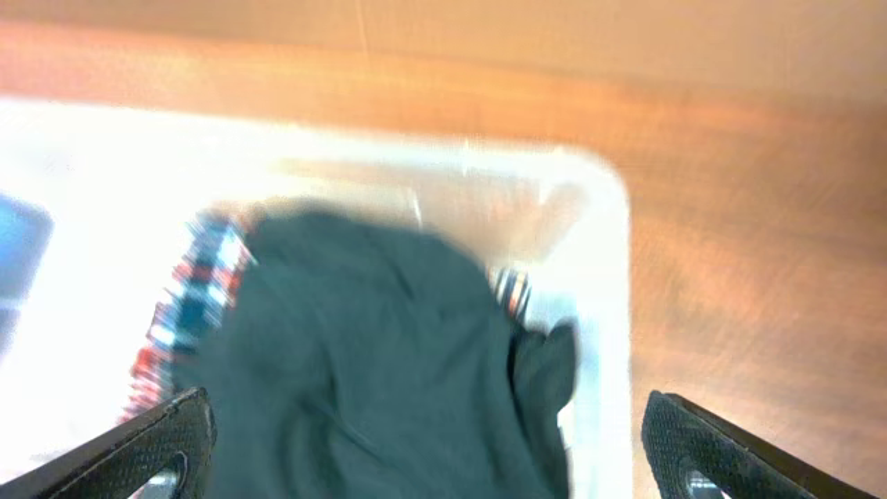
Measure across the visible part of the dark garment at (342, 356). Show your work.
Actual size ≈ 19.9 cm
Edges: (198, 356), (574, 356)
Size in the image = 574 - 198 = 376 px
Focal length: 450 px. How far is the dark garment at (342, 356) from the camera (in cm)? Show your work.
Distance from the camera = focal length * actual size / size in the image = 450 * 19.9 / 376 = 23.8 cm
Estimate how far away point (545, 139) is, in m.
0.375
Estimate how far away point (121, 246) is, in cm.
34.6
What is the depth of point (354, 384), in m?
0.234
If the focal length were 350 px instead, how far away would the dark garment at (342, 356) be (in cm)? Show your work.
Distance from the camera = focal length * actual size / size in the image = 350 * 19.9 / 376 = 18.5 cm
